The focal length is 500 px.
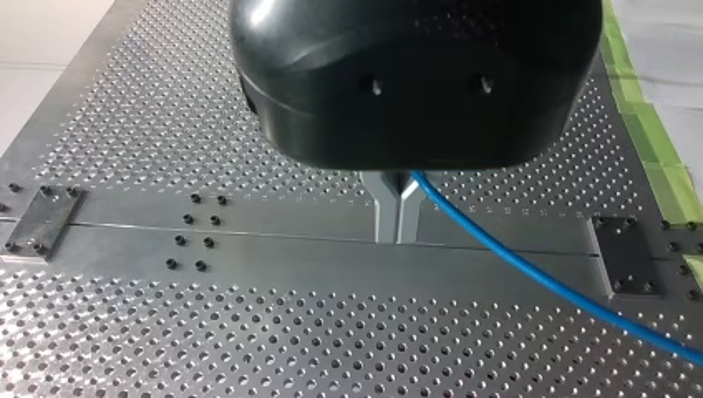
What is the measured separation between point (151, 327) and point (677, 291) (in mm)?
518

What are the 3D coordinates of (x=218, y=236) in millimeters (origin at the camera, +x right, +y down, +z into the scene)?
(-150, 23, 544)

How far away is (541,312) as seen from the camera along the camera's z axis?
0.492 meters

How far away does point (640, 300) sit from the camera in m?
0.501

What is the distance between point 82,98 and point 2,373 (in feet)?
1.284

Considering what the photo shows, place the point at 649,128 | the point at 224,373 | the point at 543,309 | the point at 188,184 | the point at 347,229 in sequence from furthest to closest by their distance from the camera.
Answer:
the point at 649,128 > the point at 188,184 > the point at 347,229 > the point at 543,309 > the point at 224,373

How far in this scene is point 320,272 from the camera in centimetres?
51.7

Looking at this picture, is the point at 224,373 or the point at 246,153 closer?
the point at 224,373

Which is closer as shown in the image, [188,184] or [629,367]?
[629,367]

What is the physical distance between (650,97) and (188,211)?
25.24 inches

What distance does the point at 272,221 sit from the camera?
55.9cm

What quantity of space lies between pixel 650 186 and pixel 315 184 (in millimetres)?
398

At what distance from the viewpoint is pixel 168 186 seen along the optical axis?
591 mm

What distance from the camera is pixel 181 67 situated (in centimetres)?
74.0

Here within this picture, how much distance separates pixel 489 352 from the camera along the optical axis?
1.535 ft

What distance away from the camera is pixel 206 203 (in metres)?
0.575

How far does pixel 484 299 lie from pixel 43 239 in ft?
1.515

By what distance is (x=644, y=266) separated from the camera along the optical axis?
0.524m

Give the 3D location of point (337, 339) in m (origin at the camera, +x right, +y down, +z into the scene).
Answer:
(-0.018, 0.116, 0.471)

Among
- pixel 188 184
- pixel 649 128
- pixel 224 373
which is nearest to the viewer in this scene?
pixel 224 373

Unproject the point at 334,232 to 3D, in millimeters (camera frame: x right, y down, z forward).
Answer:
(-25, 20, 550)

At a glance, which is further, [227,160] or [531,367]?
[227,160]

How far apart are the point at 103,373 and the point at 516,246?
1.379ft
